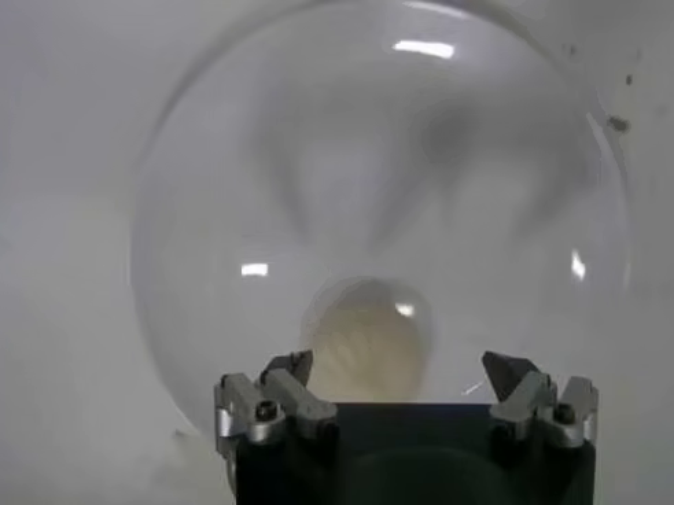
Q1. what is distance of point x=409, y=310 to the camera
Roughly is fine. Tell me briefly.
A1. Roughly 30 cm.

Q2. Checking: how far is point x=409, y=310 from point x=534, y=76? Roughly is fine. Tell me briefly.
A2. About 17 cm apart.

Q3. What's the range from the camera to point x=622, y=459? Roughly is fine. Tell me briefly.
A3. 32 cm from the camera.

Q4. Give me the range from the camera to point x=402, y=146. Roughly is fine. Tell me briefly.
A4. Depth: 29 cm.

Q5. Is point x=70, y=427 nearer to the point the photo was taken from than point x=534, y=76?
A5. Nope.

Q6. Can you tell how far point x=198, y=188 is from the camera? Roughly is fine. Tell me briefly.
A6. Depth: 29 cm.

